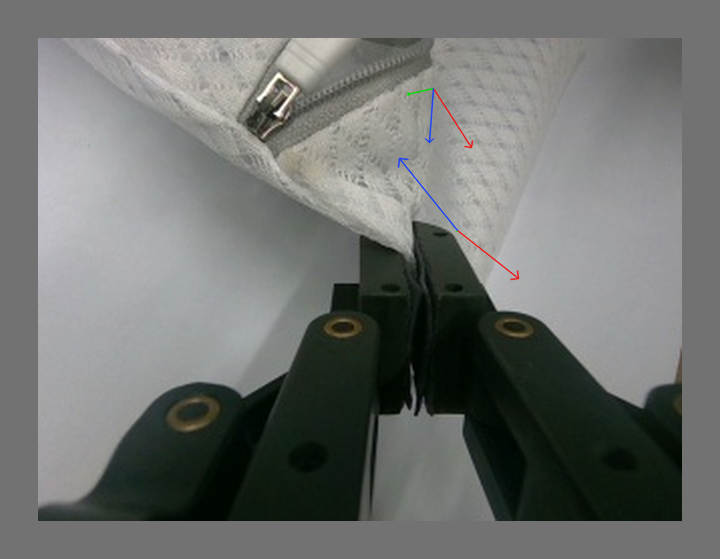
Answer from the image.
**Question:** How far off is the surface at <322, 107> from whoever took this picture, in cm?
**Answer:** 11.3

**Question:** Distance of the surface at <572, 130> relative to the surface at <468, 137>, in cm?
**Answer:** 4.6

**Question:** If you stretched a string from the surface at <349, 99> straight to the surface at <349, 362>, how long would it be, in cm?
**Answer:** 8.2

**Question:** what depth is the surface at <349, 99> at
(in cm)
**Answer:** 12.0

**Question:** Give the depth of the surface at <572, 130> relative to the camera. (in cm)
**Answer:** 14.8

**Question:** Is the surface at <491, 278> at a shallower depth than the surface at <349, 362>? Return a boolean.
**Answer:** false

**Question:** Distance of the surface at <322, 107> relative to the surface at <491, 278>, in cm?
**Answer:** 6.5

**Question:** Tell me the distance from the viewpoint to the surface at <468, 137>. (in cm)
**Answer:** 13.0

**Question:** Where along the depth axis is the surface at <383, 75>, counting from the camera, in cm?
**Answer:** 12.4

